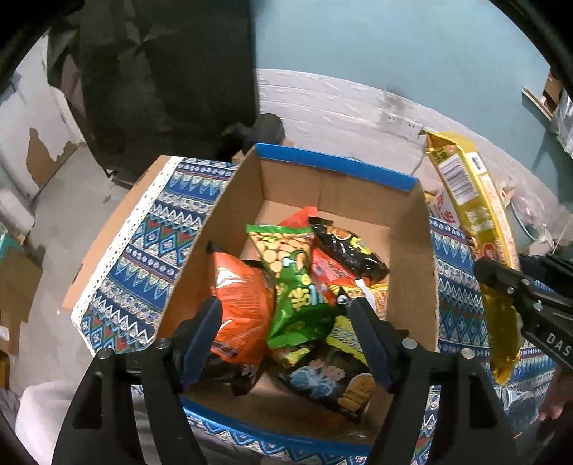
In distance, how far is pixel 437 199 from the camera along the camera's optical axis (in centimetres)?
73.4

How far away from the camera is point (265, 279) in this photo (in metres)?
0.22

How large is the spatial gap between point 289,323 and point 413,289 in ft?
0.45

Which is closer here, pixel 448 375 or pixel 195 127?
pixel 448 375

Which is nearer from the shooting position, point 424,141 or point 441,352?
point 441,352

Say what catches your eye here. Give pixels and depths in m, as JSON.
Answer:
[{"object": "snack-filled cardboard box", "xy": [357, 186], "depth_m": 0.281}]

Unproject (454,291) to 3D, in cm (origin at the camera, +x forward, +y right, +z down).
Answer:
(26.8, 27.2, 8.1)

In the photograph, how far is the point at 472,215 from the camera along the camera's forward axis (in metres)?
0.11

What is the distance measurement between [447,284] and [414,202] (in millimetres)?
149

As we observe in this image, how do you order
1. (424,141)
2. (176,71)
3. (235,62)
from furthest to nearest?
(424,141)
(235,62)
(176,71)

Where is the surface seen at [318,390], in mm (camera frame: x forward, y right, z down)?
(145, 27, 119)

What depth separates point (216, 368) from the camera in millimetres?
160

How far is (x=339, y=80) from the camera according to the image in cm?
61.8

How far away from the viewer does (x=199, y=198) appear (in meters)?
0.37

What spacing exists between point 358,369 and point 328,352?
0.098 feet

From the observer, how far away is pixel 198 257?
19.5 centimetres

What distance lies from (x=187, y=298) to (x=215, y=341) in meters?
0.05

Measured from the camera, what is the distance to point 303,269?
0.643ft
